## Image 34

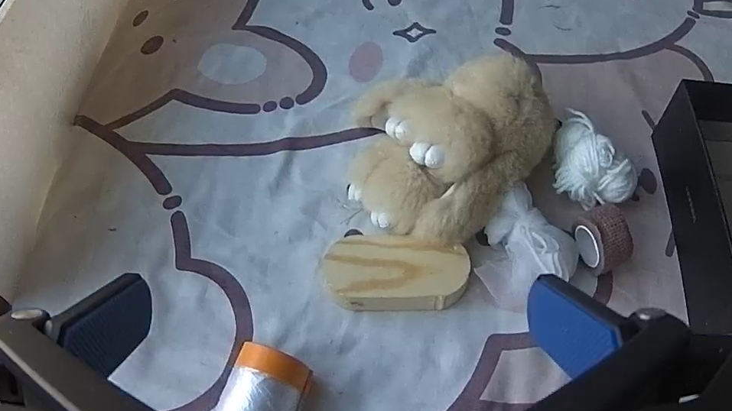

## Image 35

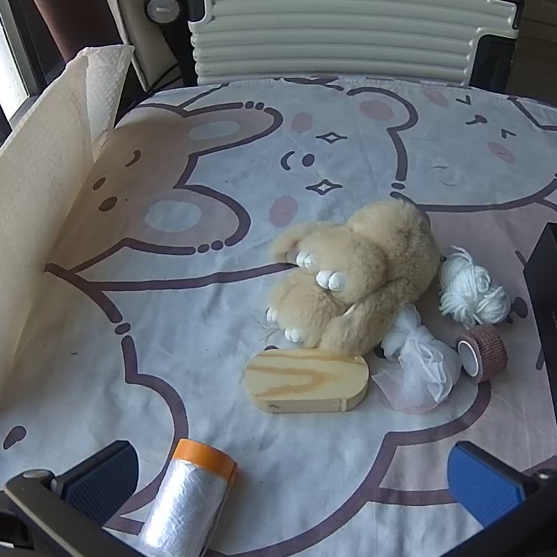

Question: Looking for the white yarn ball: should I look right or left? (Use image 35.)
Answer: right

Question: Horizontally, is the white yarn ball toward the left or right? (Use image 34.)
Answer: right

